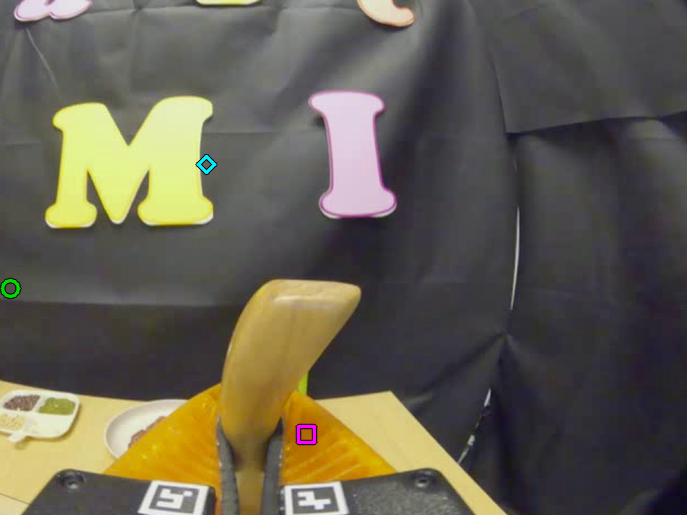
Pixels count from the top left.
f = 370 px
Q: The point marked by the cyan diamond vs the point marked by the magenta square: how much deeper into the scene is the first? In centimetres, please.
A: 51.0 centimetres
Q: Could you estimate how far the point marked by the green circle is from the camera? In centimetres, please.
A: 46.4 centimetres
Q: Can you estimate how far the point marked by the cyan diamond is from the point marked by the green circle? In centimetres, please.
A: 49.9 centimetres
